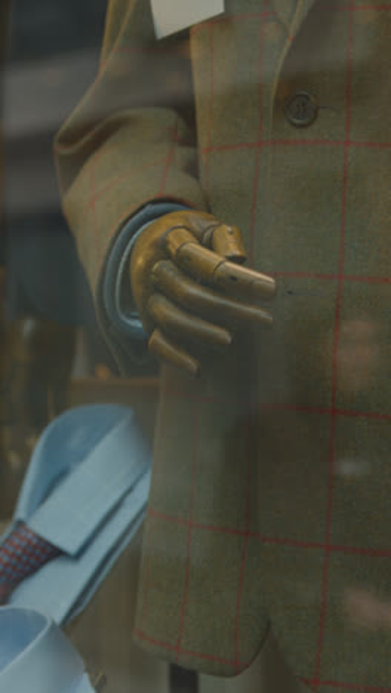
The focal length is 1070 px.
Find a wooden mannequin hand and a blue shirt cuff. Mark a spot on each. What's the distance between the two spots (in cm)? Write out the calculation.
Wooden mannequin hand: at (194, 286), depth ≈ 67.2 cm
Blue shirt cuff: at (120, 271), depth ≈ 73.7 cm
Gap across the image ≈ 5.3 cm
Depth gap = 73.7 - 67.2 = 6.5 cm
Total distance = √(gap across the image² + depth gap²) = √(5.3² + 6.5²) = 8.4 cm
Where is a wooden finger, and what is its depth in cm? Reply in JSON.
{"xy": [203, 298], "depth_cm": 66.9}
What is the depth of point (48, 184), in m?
0.857
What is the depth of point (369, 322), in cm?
69.4
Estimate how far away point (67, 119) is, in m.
0.835
